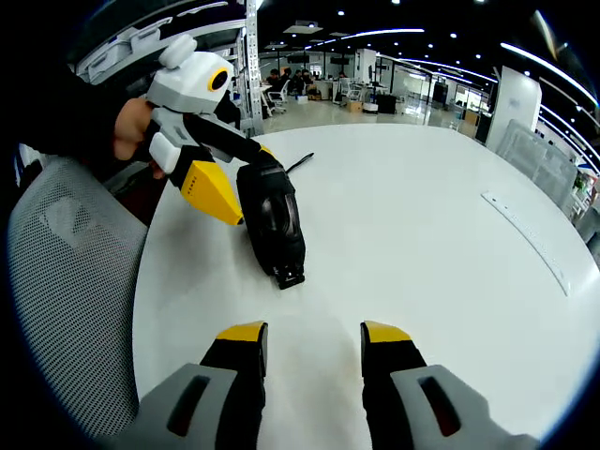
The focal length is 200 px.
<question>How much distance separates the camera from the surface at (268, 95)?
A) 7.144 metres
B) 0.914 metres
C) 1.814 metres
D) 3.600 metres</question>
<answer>D</answer>
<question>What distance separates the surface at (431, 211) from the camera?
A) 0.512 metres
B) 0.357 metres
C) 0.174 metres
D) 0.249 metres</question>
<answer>D</answer>
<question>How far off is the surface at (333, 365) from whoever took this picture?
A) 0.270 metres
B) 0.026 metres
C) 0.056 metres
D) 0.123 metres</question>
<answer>D</answer>
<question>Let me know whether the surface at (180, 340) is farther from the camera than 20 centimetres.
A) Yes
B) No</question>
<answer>B</answer>
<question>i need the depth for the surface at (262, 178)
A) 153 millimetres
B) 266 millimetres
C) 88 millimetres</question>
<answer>A</answer>
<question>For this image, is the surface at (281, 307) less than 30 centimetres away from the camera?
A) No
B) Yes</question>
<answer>B</answer>
